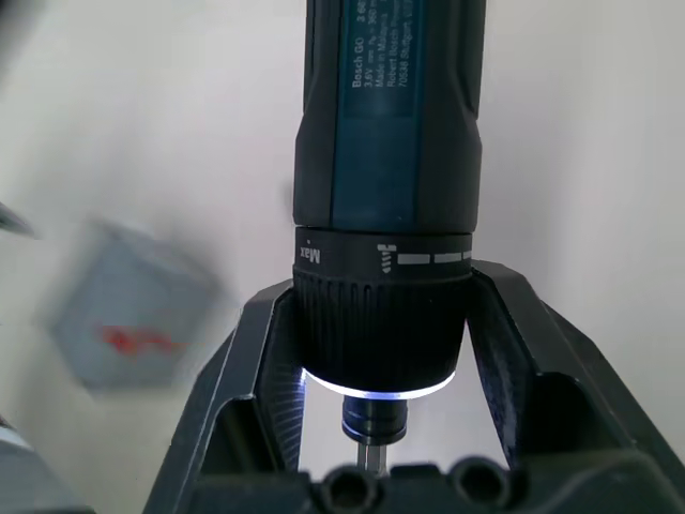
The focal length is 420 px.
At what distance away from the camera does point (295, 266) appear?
0.09 m

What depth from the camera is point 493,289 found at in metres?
0.08

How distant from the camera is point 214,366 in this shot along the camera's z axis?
0.223ft

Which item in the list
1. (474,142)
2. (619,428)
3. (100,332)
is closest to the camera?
(619,428)

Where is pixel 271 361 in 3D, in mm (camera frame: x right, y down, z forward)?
(-12, 17, 69)

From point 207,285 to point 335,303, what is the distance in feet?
0.63

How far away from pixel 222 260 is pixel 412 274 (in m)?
0.20

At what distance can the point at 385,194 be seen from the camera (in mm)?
72

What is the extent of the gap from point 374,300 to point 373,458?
0.138ft

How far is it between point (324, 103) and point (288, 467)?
2.46 inches

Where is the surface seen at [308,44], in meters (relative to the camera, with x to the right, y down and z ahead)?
(-0.006, -0.038, 0.076)

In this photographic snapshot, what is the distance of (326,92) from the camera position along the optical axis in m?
0.07

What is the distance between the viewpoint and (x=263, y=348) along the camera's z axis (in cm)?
7.0

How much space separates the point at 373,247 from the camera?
7.3 cm

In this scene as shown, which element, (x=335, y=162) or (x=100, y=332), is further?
(x=100, y=332)

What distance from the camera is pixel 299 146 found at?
8.1 centimetres

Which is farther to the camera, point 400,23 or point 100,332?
point 100,332

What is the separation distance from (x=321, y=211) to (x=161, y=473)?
0.05 m

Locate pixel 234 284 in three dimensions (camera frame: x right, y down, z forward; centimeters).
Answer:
(-6.3, 1.7, 24.4)

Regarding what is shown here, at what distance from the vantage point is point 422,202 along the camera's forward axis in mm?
72

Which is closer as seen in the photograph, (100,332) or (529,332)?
(529,332)

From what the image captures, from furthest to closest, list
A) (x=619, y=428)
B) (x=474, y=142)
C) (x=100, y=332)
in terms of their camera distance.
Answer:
(x=100, y=332) > (x=474, y=142) > (x=619, y=428)
